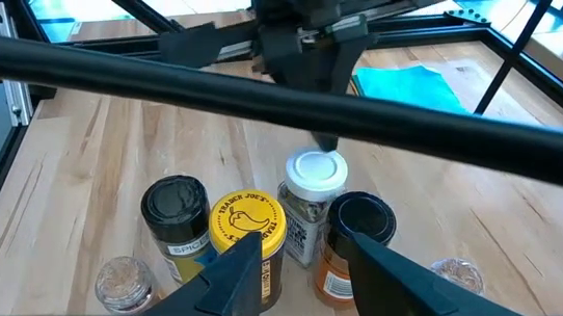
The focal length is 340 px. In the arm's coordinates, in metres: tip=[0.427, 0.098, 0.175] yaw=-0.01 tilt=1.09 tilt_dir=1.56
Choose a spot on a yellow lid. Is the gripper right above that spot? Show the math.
Yellow lid: pixel (246, 212)
Where the gripper would land: below the picture
Offset right in the picture ~ -0.029 m
Offset up in the picture ~ 0.073 m
Picture right, in the arm's axes = (cos(yaw), sin(yaw)) = (cos(-0.01), sin(-0.01)) = (1.000, -0.010)
Picture up, in the arm's axes = (-sin(yaw), cos(yaw)) = (0.010, 1.000)
Move = offset right * picture right + offset up * picture up = -0.029 * (1.000, -0.010) + 0.073 * (0.010, 1.000) = (-0.028, 0.073) m
Goal = tip + move = (0.427, 0.098) + (-0.028, 0.073) = (0.399, 0.171) m
Distance to move = sqrt((-0.028)**2 + 0.073**2) = 0.078 m
Lined up (within 0.02 m)? 0.078 >= 0.02, so no
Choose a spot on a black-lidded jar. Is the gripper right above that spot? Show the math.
Black-lidded jar: pixel (176, 202)
Where the gripper would land: below the picture
Offset right in the picture ~ -0.076 m
Offset up in the picture ~ 0.082 m
Picture right, in the arm's axes = (cos(yaw), sin(yaw)) = (cos(-0.01), sin(-0.01)) = (1.000, -0.010)
Picture up, in the arm's axes = (-sin(yaw), cos(yaw)) = (0.010, 1.000)
Move = offset right * picture right + offset up * picture up = -0.076 * (1.000, -0.010) + 0.082 * (0.010, 1.000) = (-0.075, 0.083) m
Goal = tip + move = (0.427, 0.098) + (-0.075, 0.083) = (0.352, 0.181) m
Distance to move = sqrt((-0.075)**2 + 0.083**2) = 0.112 m
Lined up (within 0.02 m)? 0.112 >= 0.02, so no
